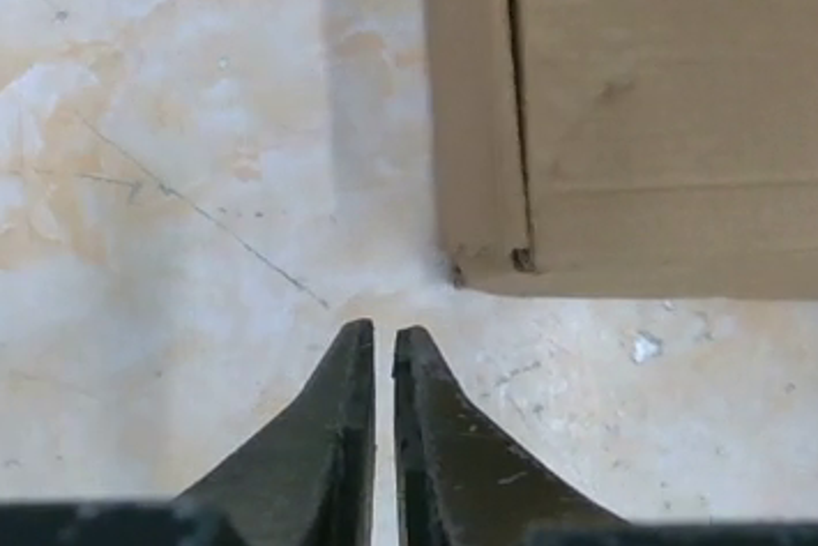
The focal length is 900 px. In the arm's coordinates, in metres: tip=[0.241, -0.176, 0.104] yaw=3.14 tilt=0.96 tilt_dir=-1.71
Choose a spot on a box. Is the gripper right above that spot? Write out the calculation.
Box: pixel (759, 54)
Spot straight below the gripper: (336, 331)
Error right in the image ~ 0.080 m
Error up in the image ~ 0.058 m
Image right, in the arm's axes = (cos(yaw), sin(yaw)) = (cos(3.14), sin(3.14)) = (-1.000, 0.002)
Image up, in the arm's axes = (-sin(yaw), cos(yaw)) = (-0.002, -1.000)
Move = error right * image right + error up * image up = 0.080 * (-1.000, 0.002) + 0.058 * (-0.002, -1.000) = (-0.080, -0.058) m
New position = tip + move = (0.241, -0.176) + (-0.080, -0.058) = (0.161, -0.234) m
Distance to move = sqrt((-0.080)**2 + (-0.058)**2) = 0.099 m
Lined up (within 0.02 m)? 0.099 >= 0.02, so no
